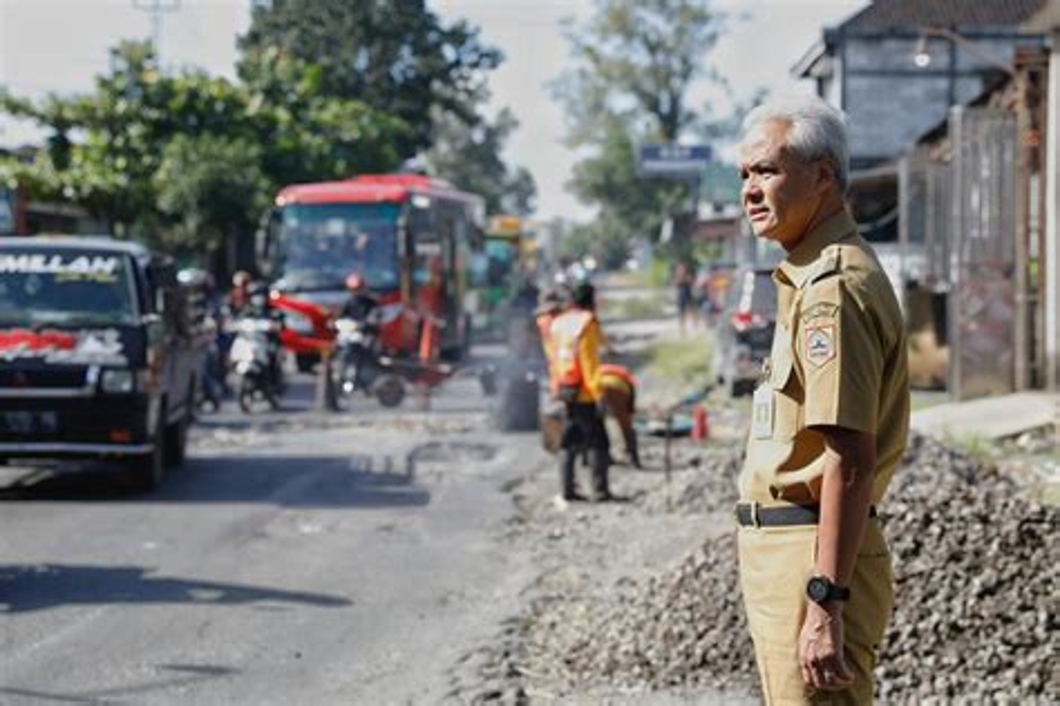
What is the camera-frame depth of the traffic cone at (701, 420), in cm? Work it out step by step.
Edge pixels: (700, 404), (699, 441)
Actual size across the view ≈ 36.5 cm
Size in pixels = √((700 - 699)² + (441 - 404)²) = 37 px
Focal length ≈ 1780 px
Distance from the camera = focal length × actual size / size in pixels = 1780 × 36.5 / 37 = 1755.9 cm
